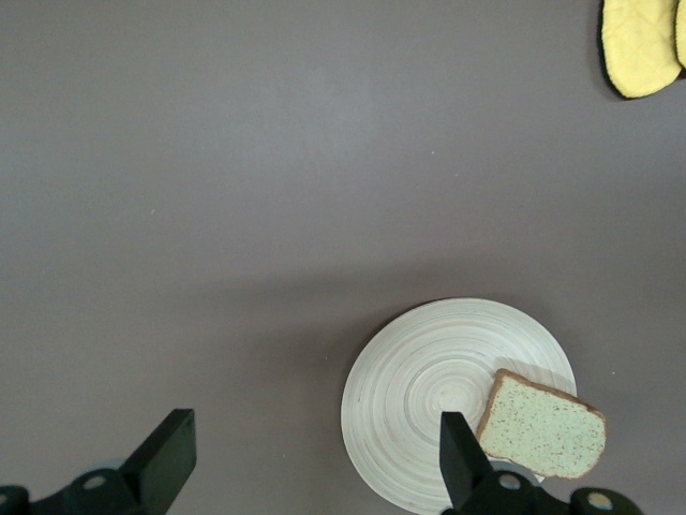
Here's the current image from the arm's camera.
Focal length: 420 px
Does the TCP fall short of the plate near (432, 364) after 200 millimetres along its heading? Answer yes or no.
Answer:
yes
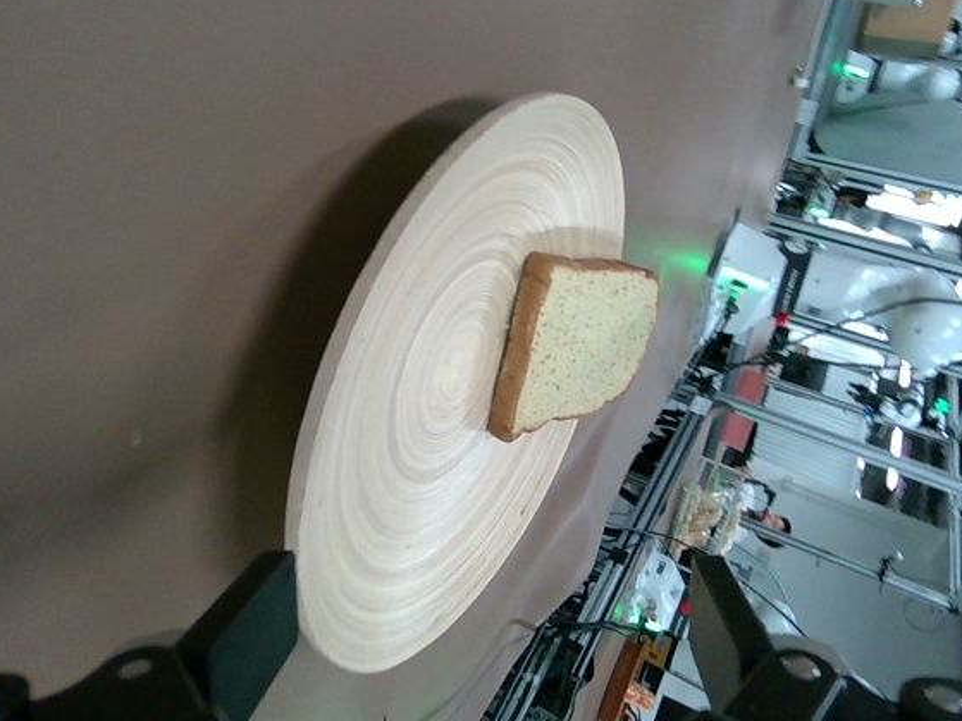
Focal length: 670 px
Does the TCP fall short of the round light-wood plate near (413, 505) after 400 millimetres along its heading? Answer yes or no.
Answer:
no
